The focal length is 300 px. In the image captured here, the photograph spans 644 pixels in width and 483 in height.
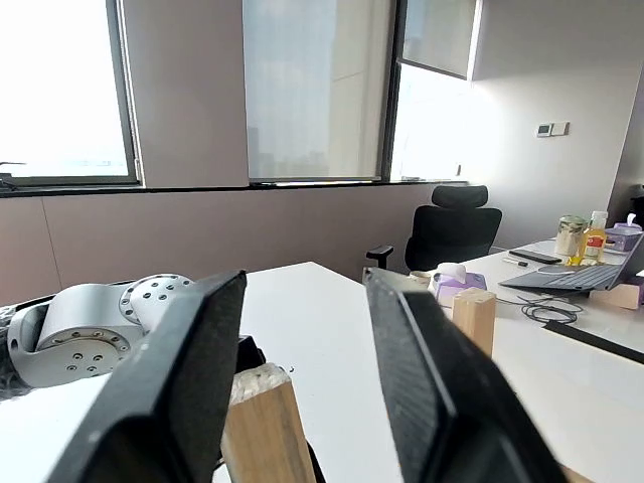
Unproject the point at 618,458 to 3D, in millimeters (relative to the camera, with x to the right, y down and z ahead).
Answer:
(337, 223, 331)

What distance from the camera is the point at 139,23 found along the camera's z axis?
1093mm

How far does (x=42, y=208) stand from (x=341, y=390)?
45.28 inches

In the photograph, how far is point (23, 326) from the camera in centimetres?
21.1

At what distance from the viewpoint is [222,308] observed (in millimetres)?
83

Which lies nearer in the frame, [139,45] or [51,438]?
[51,438]

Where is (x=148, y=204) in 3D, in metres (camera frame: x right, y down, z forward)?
(-0.641, -0.205, 1.161)

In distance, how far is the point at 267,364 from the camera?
15.9 centimetres

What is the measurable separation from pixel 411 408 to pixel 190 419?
1.85 inches

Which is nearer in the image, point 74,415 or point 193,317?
point 193,317

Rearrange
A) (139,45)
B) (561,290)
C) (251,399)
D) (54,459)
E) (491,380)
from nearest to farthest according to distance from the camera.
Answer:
(491,380) < (251,399) < (54,459) < (561,290) < (139,45)

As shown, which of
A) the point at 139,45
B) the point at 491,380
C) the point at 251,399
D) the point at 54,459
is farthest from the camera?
the point at 139,45

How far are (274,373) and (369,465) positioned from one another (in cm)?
25.9

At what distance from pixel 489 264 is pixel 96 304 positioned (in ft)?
3.427

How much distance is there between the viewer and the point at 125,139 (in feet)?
4.041

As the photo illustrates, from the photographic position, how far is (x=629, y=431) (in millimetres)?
367

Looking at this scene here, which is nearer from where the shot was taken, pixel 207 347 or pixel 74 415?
pixel 207 347

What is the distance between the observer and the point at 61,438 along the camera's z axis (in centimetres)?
35.5

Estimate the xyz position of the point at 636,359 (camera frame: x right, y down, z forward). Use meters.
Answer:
(0.542, 0.171, 0.510)

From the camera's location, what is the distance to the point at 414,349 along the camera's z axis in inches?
2.53

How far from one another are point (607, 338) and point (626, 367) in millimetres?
102

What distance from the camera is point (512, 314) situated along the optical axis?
665 millimetres
